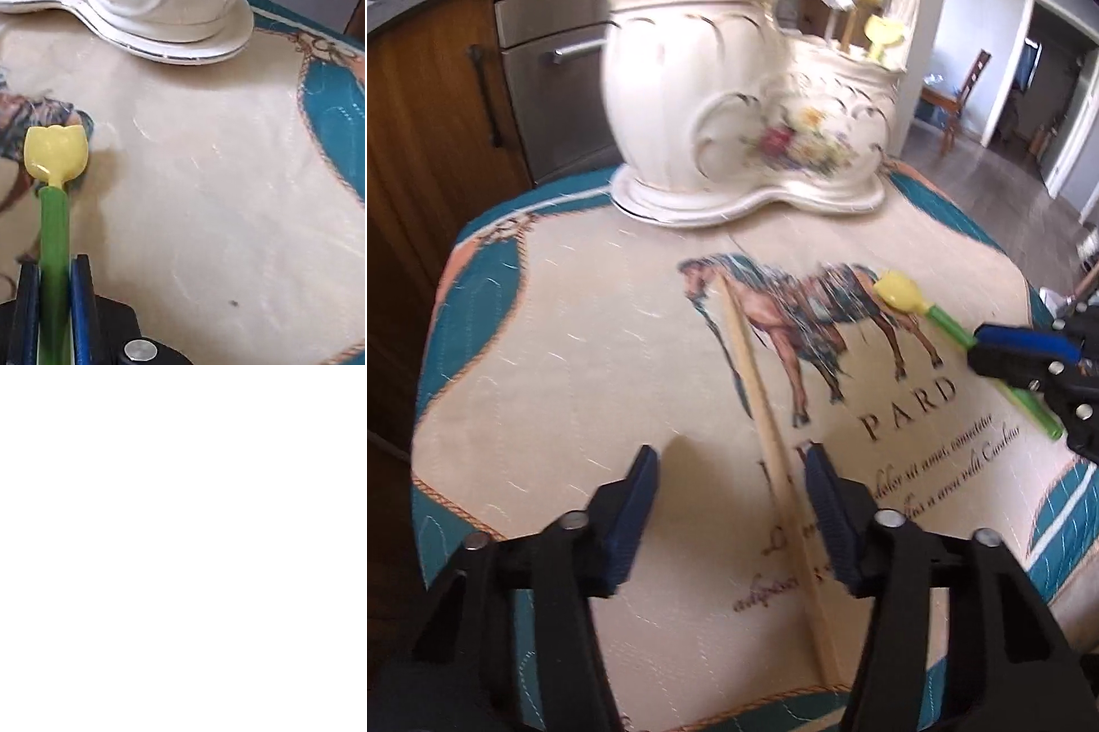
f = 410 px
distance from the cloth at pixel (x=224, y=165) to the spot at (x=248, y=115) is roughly 3.5 cm
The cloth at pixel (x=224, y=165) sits 18.0 cm from the camera.
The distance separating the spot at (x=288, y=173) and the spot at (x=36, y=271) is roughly 12.2 cm.
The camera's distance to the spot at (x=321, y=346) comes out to 14.4 cm.
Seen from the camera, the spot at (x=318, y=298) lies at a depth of 15.5 cm.
